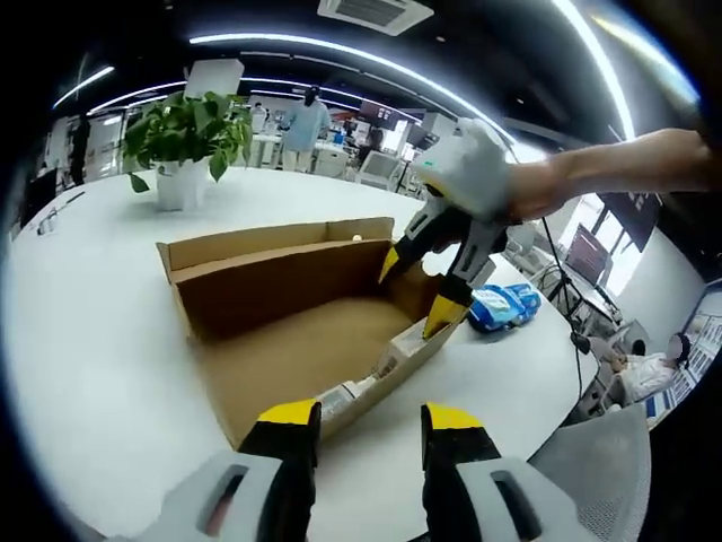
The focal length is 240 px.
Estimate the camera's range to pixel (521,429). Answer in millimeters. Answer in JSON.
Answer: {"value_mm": 238}
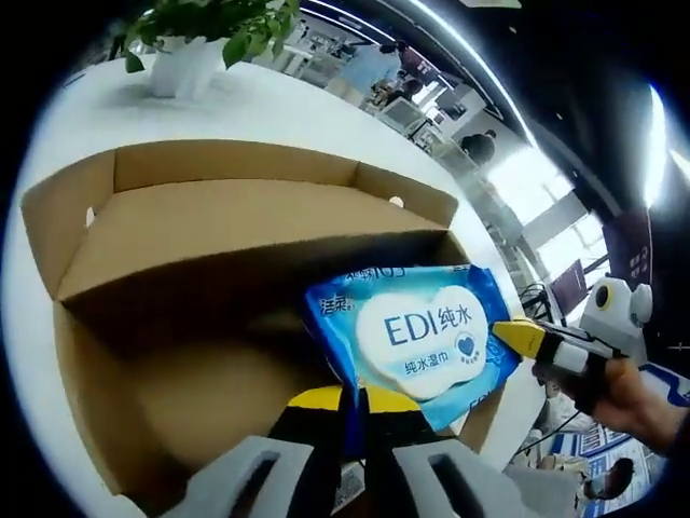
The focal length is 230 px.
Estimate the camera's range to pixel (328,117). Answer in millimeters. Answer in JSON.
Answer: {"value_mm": 463}
